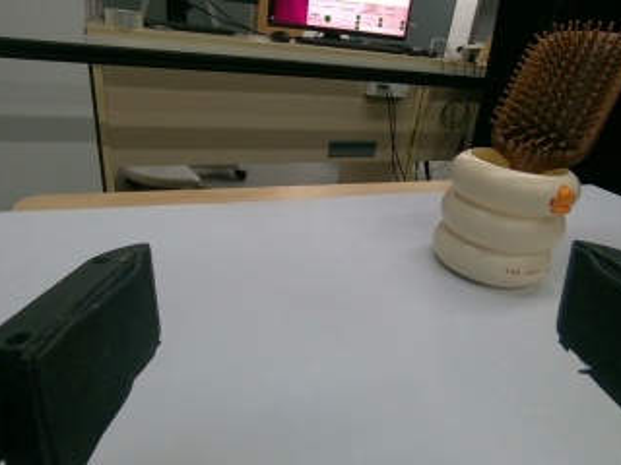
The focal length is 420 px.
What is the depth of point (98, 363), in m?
0.07
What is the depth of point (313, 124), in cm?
157.1
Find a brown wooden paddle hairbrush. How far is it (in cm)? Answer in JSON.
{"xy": [567, 82], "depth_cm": 34.3}
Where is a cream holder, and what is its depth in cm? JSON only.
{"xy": [505, 206], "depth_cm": 32.3}
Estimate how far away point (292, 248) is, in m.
0.38
